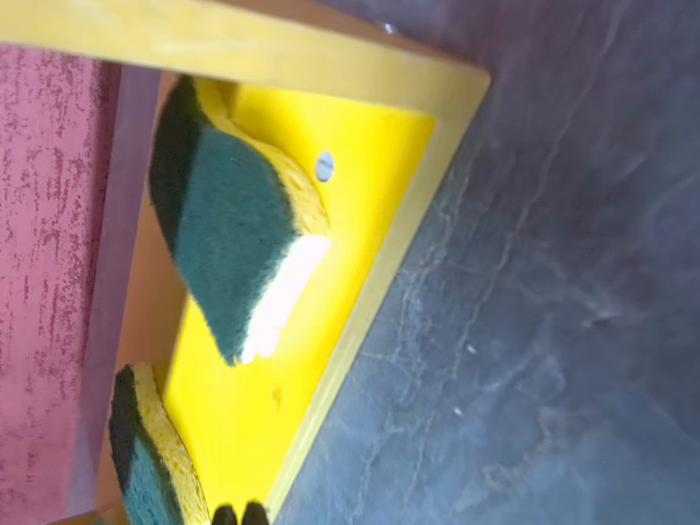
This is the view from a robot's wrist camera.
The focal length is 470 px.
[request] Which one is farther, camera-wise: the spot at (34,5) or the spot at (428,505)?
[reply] spot at (428,505)
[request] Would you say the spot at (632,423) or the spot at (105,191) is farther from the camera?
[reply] spot at (105,191)
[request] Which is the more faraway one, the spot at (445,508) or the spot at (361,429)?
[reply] spot at (361,429)
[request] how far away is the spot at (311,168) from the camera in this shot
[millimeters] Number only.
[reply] 173
